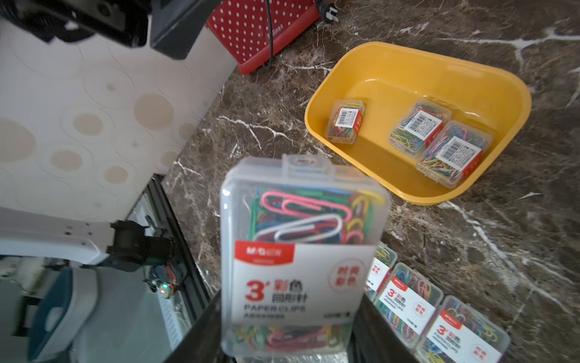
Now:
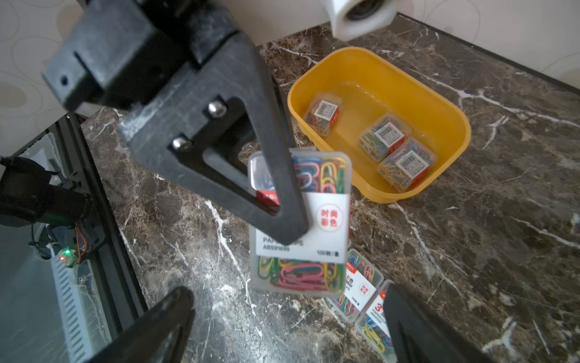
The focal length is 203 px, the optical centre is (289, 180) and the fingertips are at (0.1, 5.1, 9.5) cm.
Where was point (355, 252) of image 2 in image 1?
[403, 267]
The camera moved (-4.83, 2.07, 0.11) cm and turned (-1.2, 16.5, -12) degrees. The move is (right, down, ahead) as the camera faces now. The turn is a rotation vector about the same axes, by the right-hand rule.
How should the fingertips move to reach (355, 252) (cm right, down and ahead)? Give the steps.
Same point in image 1: (403, 267)
Lens distortion: small
Without the rotation = (403, 267) rotated by (1.2, -16.5, 12) degrees = (318, 268)
Shift in x = 318 - 355 = -37 px
Pixels from centre = 318 - 289 = 29 px
Depth = (focal length · move right - pixels from centre · move ahead) / shift = (203 · (-4.83) - 29 · 0.11) / (-37) = (-980.49 - 3.19) / (-37) = -983.68 / (-37) = 26.6 cm
Right of the camera ≈ 8.7 cm
Down from the camera ≈ 8.8 cm
Offset = (right, down, depth) - fingertips = (8.7, 8.8, 26.6) - (0.1, 5.1, 9.5) = (8.6, 3.7, 17.1) cm
Between the fingers? no
